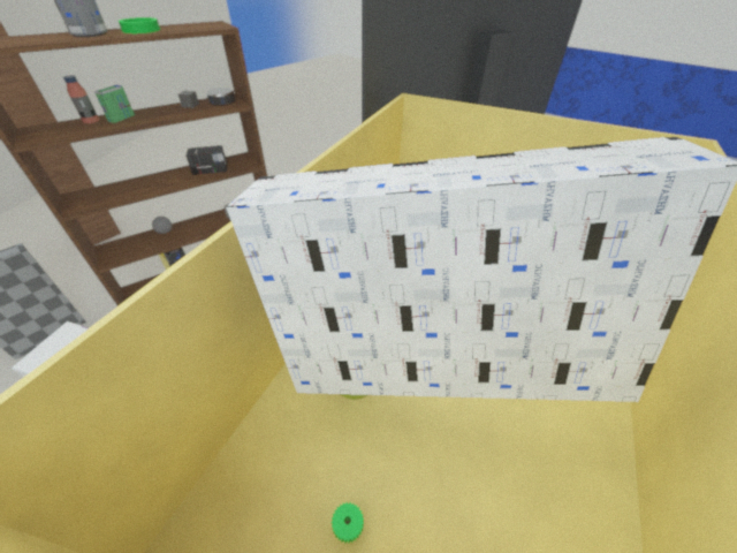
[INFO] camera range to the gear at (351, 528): 0.31 metres
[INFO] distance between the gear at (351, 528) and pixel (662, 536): 0.26 metres
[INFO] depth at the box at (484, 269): 0.24 metres
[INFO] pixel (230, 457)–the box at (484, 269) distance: 0.31 metres
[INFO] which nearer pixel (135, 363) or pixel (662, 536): Pixel (135, 363)
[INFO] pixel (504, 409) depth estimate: 0.40 metres
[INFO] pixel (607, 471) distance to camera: 0.35 metres
